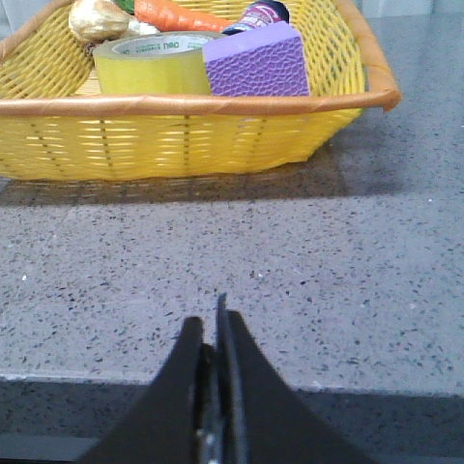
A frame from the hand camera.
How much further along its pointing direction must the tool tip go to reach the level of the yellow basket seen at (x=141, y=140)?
Approx. 7.0 in
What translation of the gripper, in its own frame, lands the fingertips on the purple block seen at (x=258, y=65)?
Right 1.1 in, up 2.3 in, forward 8.0 in
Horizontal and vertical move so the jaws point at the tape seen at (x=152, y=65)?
Left 1.7 in, up 2.2 in
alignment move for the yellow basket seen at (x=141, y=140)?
Left 1.6 in, up 0.7 in
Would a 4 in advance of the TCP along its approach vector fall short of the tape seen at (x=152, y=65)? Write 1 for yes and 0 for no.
1
